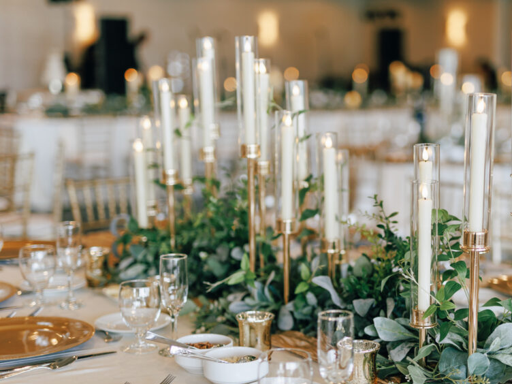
Which of the greenery garland at x=372, y=304 or the clear drinking glass at x=336, y=366 is the shorter distance from the camera?
=> the clear drinking glass
From this photo, how wide is the glass hurricane cylinder at x=423, y=250? In metres, please.
=> approx. 0.05 metres
Can u tell how long the glass hurricane cylinder at x=423, y=250 is
In metres, please.
=> approx. 0.26 metres
Length of the straight line joining the glass hurricane cylinder at x=423, y=250 and the clear drinking glass at x=336, y=366? In metres, please.
=> approx. 0.28 metres
